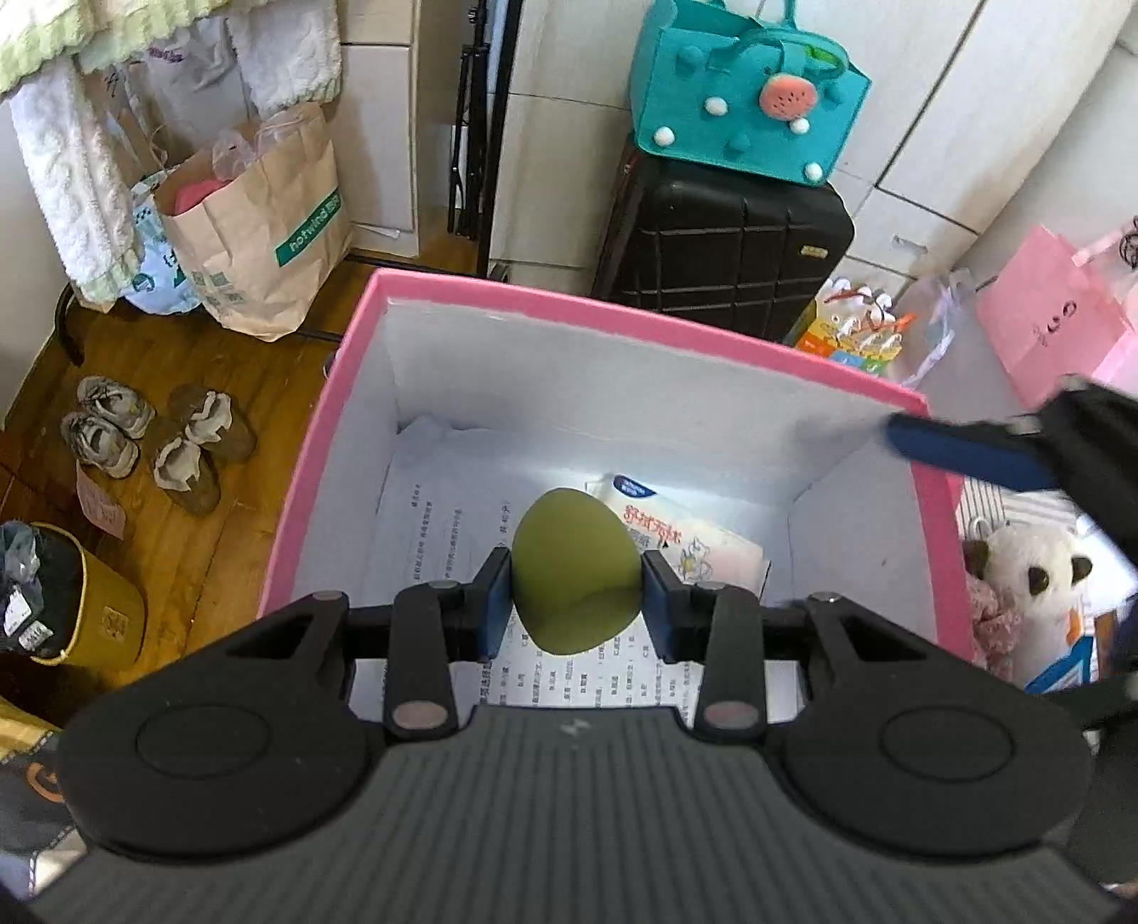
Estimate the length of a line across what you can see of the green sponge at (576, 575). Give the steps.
Physical size ≈ 4.7 cm
Opposite edges: (573, 489), (580, 653)
Size in pixels = sqrt((580 - 573)^2 + (653 - 489)^2) = 164 px
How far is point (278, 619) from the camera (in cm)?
8.3
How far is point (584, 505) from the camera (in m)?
0.151
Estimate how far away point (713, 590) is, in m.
0.108
